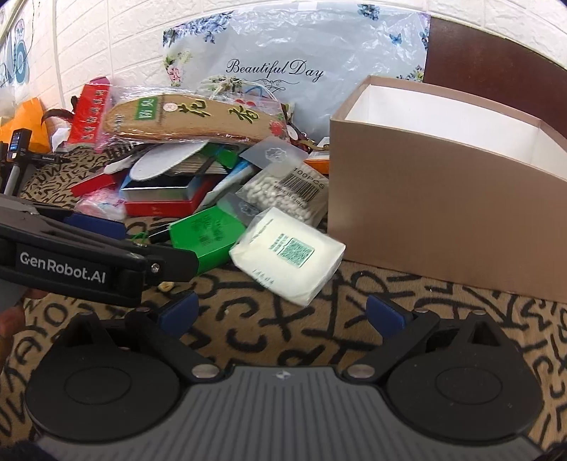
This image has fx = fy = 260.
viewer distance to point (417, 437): 33mm.
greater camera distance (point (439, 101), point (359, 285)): Point (439, 101).
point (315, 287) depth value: 173mm.
